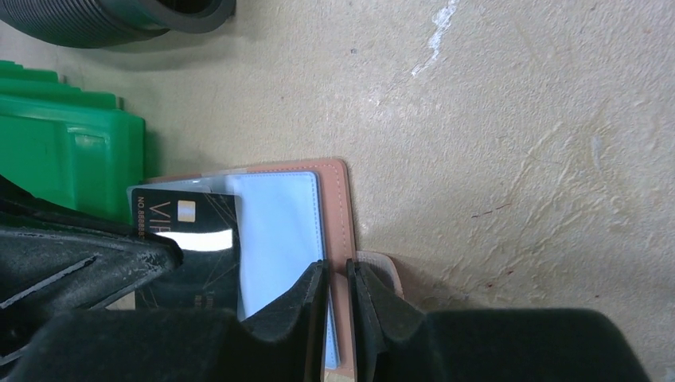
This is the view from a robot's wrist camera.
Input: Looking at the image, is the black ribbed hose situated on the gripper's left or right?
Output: Left.
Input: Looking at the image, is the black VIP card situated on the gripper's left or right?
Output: Left.
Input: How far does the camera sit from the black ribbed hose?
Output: 179 mm.
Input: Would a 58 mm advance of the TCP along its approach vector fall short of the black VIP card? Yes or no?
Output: No.
